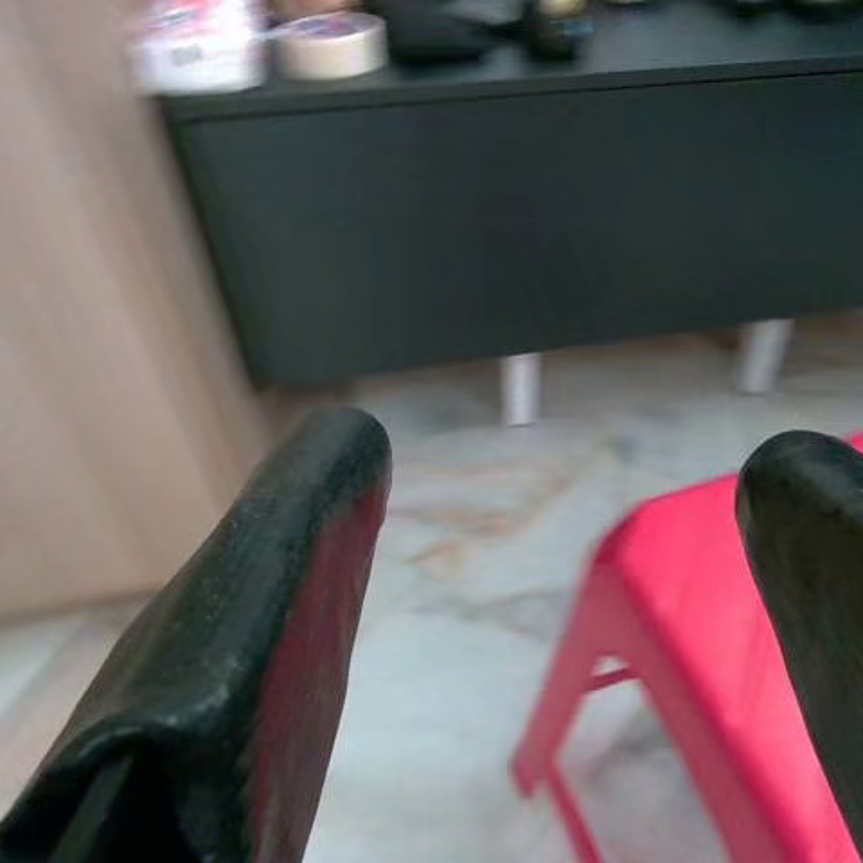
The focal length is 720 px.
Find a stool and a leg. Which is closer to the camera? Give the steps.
Stool: pixel (669, 603), depth ≈ 41.5 cm
Leg: pixel (765, 337), depth ≈ 113.1 cm
Depths: 41.5 < 113.1
Closer: stool
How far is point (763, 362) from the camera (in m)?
1.166
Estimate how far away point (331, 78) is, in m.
0.707
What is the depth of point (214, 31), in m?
0.635
